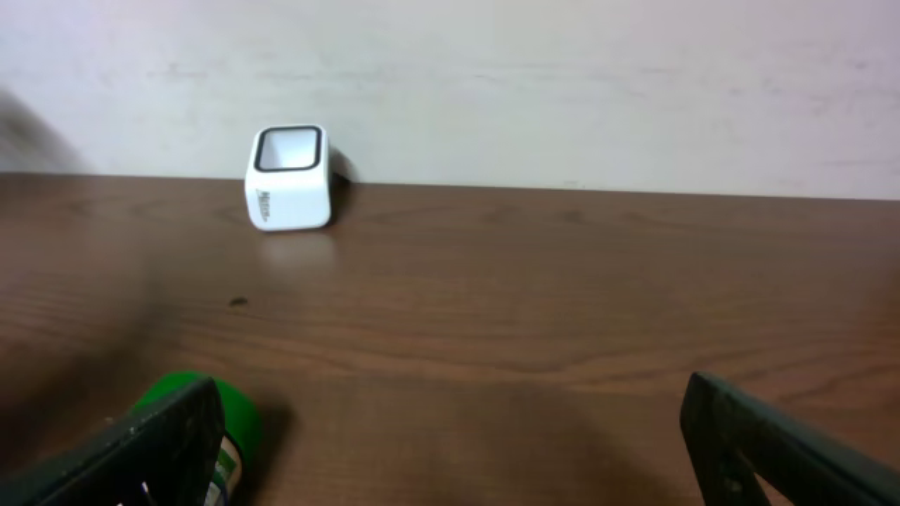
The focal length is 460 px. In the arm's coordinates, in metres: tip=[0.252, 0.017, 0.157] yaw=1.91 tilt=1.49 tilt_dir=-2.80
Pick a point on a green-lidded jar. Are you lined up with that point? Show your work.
Green-lidded jar: pixel (242, 437)
Going straight down, the gripper lands: below the picture
Gap right in the picture ≈ -0.112 m
Gap up in the picture ≈ 0.096 m
Picture right, in the arm's axes = (cos(yaw), sin(yaw)) = (cos(1.91), sin(1.91)) = (-0.333, 0.943)
Picture up, in the arm's axes = (-sin(yaw), cos(yaw)) = (-0.943, -0.333)
Move = gap right × picture right + gap up × picture up = -0.112 × (-0.333, 0.943) + 0.096 × (-0.943, -0.333) = (-0.053, -0.138) m
New position = tip + move = (0.252, 0.017) + (-0.053, -0.138) = (0.199, -0.121) m
Distance to move = √((-0.053)² + (-0.138)²) = 0.148 m
Lined up (within 0.02 m)? 0.148 ≥ 0.02, so no
